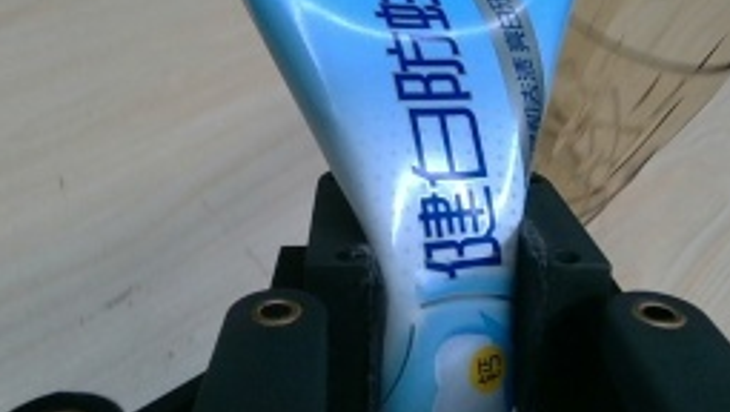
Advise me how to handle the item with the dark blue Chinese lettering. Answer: Hold gently; avoid squeezing hard.
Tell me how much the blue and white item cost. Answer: Can't tell from the photo.
is the toothpaste tube at (425, 115) behind the spot at (12, 118) depth-wise Answer: No.
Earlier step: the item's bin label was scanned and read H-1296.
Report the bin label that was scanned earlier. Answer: The bin label scanned earlier was H-1296.
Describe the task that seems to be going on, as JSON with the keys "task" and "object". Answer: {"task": "gripping or picking up an item", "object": "blue and white tube"}
